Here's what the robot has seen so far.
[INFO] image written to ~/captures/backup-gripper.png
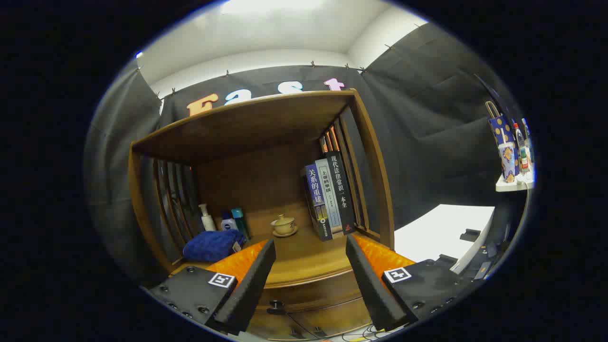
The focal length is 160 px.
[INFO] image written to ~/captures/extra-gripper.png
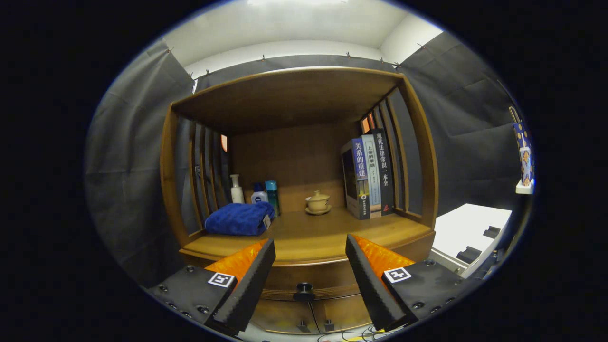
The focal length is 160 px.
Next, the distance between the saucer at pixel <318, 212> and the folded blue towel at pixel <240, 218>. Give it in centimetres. 26.1
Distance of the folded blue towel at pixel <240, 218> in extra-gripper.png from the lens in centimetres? 36.3
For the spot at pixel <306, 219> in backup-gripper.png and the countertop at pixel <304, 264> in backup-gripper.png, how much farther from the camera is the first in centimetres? 29.7
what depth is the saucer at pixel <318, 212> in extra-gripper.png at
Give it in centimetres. 51.6
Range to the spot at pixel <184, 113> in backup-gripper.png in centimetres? 90.7
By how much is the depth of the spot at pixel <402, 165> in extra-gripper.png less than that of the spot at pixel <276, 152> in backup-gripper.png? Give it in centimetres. 28.5
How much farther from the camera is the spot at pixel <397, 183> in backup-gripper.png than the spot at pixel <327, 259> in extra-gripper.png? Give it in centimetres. 85.6
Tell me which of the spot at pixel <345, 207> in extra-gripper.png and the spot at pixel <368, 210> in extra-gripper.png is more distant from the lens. spot at pixel <345, 207> in extra-gripper.png
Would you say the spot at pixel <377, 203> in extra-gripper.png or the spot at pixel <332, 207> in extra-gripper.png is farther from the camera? spot at pixel <332, 207> in extra-gripper.png
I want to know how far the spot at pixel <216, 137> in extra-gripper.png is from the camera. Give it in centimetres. 52.4
